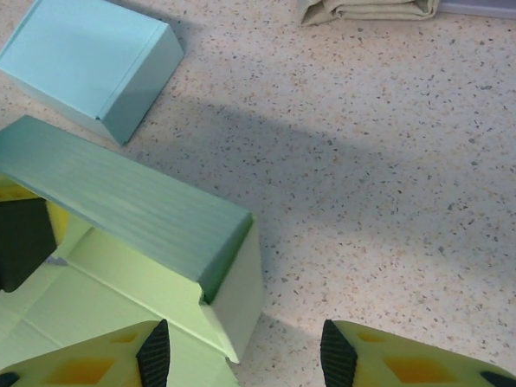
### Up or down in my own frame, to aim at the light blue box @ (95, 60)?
The gripper, to aim squarely at the light blue box @ (95, 60), must move in the image up.

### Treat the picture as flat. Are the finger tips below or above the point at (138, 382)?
The finger tips appear above the point at (138, 382) in the picture.

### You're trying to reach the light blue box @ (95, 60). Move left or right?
Relative to my fingers, the light blue box @ (95, 60) is on my left.

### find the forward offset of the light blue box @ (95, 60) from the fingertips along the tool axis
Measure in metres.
Along where the gripper points, the separation between its tips and the light blue box @ (95, 60) is 0.251 meters.

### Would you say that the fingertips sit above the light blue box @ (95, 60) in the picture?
No.

